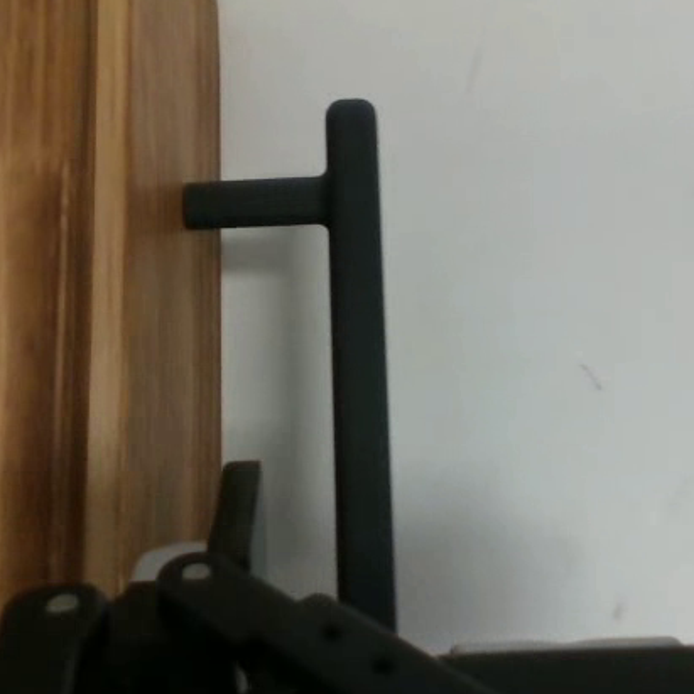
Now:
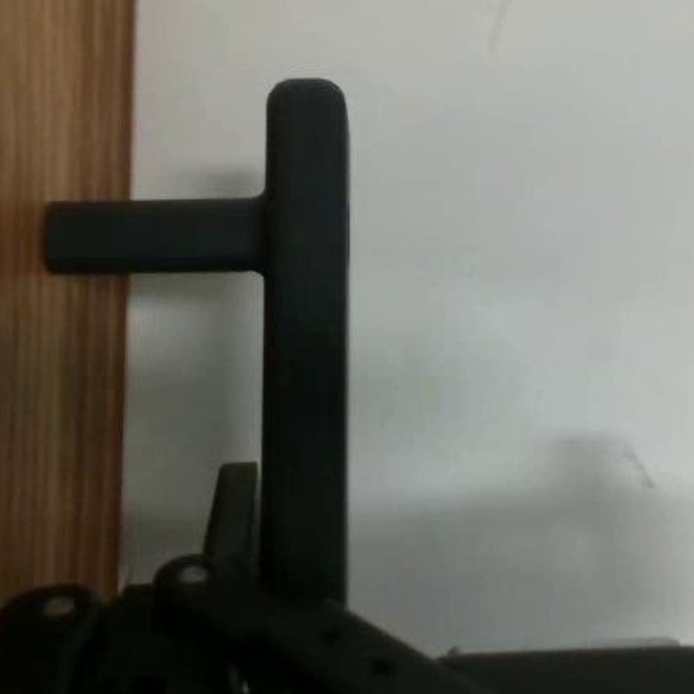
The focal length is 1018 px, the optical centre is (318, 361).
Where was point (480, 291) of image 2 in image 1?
[474, 260]
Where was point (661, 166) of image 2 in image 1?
[597, 171]
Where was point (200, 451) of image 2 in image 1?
[279, 378]
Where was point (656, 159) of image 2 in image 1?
[593, 167]
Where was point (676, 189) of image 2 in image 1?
[608, 187]
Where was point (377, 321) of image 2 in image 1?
[402, 283]
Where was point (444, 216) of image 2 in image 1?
[448, 210]
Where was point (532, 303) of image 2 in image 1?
[511, 267]
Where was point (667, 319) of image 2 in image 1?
[606, 275]
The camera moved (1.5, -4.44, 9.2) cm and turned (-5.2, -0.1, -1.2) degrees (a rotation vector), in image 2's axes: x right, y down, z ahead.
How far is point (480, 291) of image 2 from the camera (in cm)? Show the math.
In image 1: (474, 260)
Lens distortion: small
With the camera's turn undone = (474, 260) rotated by (5.2, 0.1, 1.2) degrees = (481, 169)
Parallax in y = 169 - 291 = -122 px
Pixels from centre = 169 - 361 = -192 px
Depth = (focal length * move down - pixels from centre * move ahead) / parallax = (1018 * (-4.44) - (-192) * 9.2) / (-122) = (-4519.92 - (-1766.4)) / (-122) = -2753.52 / (-122) = 22.6 cm
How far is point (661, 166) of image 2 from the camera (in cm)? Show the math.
In image 1: (597, 171)
Lens distortion: small
With the camera's turn undone = (597, 171) rotated by (5.2, 0.1, 1.2) degrees = (610, 79)
Parallax in y = 79 - 166 = -87 px
Pixels from centre = 79 - 361 = -282 px
Depth = (focal length * move down - pixels from centre * move ahead) / parallax = (1018 * (-4.44) - (-282) * 9.2) / (-87) = (-4519.92 - (-2594.4)) / (-87) = -1925.52 / (-87) = 22.1 cm
